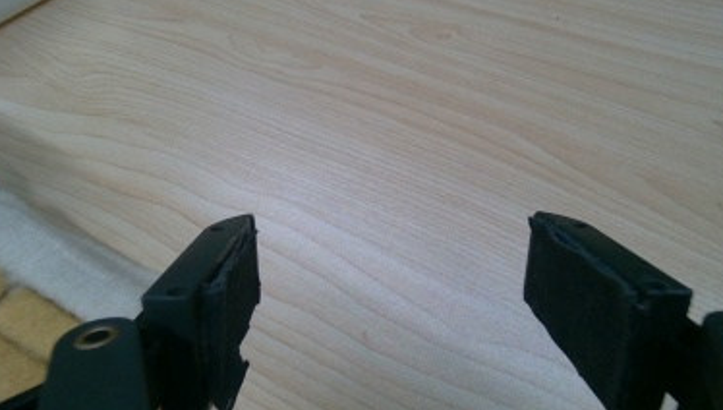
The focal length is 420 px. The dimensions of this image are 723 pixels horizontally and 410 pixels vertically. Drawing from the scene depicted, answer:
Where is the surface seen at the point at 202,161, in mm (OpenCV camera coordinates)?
(-86, -23, 227)

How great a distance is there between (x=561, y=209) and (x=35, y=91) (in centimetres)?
32.4

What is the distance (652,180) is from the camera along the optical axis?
20.8 centimetres

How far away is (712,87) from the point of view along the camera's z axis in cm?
24.2

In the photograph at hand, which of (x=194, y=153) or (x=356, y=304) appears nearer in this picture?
(x=356, y=304)

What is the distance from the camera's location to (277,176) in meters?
0.22

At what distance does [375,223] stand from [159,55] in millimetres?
202

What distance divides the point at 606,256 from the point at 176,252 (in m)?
0.18

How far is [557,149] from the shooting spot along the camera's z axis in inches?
8.72

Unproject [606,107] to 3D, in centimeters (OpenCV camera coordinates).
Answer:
(13.8, -5.5, 23.7)

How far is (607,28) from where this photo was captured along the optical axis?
0.28m

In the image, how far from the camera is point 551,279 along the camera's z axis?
0.09m

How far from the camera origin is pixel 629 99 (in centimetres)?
24.0

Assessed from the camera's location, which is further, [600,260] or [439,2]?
[439,2]

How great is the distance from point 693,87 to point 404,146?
17.2 centimetres

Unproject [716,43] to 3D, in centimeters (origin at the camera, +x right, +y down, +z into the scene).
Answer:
(22.1, -10.0, 26.4)

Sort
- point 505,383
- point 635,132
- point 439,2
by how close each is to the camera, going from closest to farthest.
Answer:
1. point 505,383
2. point 635,132
3. point 439,2

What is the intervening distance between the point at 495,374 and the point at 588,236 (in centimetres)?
9.3

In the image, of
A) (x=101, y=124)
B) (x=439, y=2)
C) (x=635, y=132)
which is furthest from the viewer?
(x=439, y=2)

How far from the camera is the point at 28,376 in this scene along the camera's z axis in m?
0.15

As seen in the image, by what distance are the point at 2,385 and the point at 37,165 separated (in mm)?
133

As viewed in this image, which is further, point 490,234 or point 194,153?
point 194,153

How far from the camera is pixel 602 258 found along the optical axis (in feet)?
0.26
